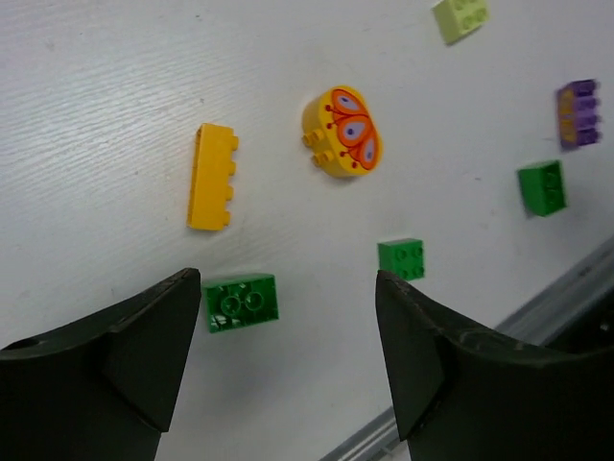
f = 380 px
To set a block down between the green brick near [240, 302] and the purple lego near [577, 101] in the image, which side of the purple lego near [577, 101] should it go on, right or left?
left
If the purple lego near [577, 101] were pushed sideways toward the image's middle, would it go left or right?
left
